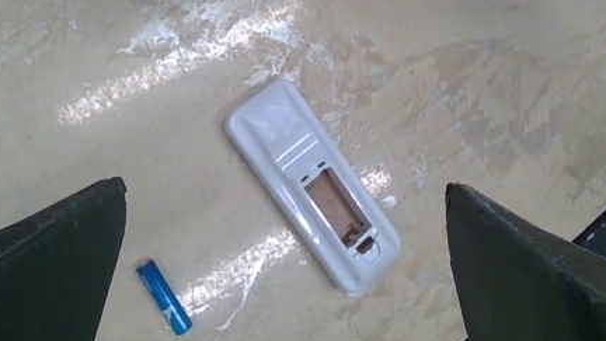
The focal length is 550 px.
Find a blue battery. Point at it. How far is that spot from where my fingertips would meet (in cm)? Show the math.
Where the fingertips would meet: at (283, 193), depth ≈ 14.8 cm
Blue battery: at (174, 315), depth ≈ 29.0 cm
Forward = object depth − fingertip depth = 29.0 − 14.8 = 14.2 cm
Right of the fingertips ≈ -6.6 cm
Down from the fingertips ≈ 8.9 cm
Straight-line distance = √(forward² + right² + down²) = √(14.2² + (-6.6)² + 8.9²) = 18.0 cm
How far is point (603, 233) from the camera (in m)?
0.417
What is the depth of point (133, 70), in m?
0.309
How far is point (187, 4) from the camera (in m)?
0.326
